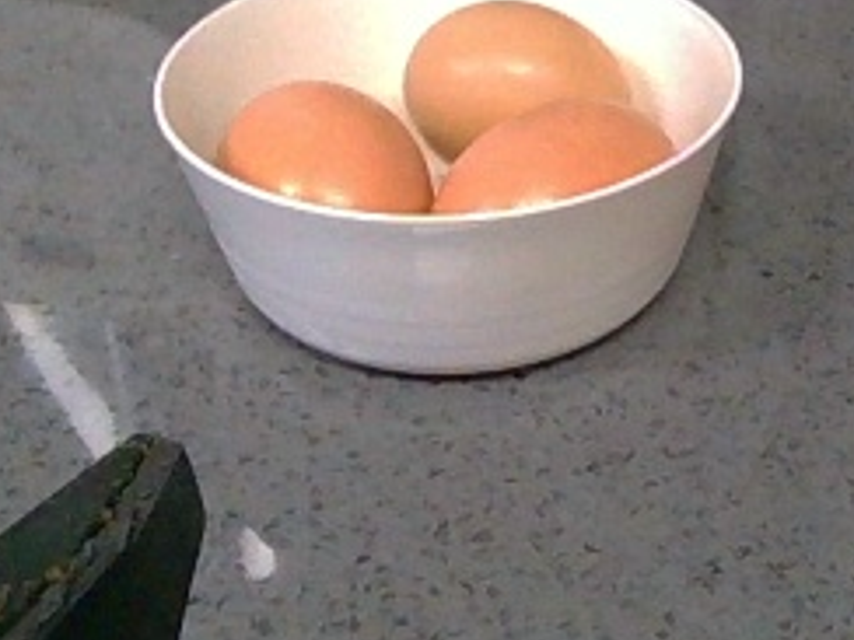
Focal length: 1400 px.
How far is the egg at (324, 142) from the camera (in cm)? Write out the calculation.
True span ≈ 4.0 cm
Edge pixels: (232, 120), (429, 169)
Span in the image = √((429 − 232)² + (169 − 120)²) = 203 px
Distance = focal length × true span / span in the image = 1400 × 4.0 / 203 = 27.6 cm
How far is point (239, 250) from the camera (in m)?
0.26
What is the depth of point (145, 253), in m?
0.31
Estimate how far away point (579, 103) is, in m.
0.28
